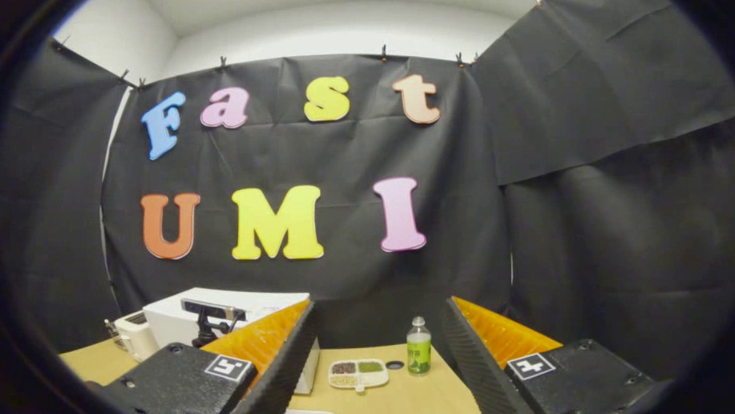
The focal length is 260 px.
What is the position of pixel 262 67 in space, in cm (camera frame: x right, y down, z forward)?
(-47.3, -70.0, 91.5)

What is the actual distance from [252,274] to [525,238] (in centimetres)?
95.8

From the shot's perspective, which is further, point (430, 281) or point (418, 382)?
point (430, 281)

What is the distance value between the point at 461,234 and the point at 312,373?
0.701m

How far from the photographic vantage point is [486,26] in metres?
1.282

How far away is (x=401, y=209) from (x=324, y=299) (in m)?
0.441

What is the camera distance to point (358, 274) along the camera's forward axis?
0.822 metres

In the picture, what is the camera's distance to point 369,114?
3.056ft

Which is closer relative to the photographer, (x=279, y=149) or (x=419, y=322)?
(x=419, y=322)

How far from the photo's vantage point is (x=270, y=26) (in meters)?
0.979

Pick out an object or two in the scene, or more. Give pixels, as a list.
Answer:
- microwave oven (277, 304)

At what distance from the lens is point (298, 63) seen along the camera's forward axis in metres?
0.944

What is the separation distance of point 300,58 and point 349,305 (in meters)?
1.166

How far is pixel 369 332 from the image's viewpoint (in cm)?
80.1

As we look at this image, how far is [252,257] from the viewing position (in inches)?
32.45

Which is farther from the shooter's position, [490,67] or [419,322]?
[490,67]

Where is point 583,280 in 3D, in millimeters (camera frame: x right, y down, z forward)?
(611, 241, 502)

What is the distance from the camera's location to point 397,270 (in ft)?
2.769
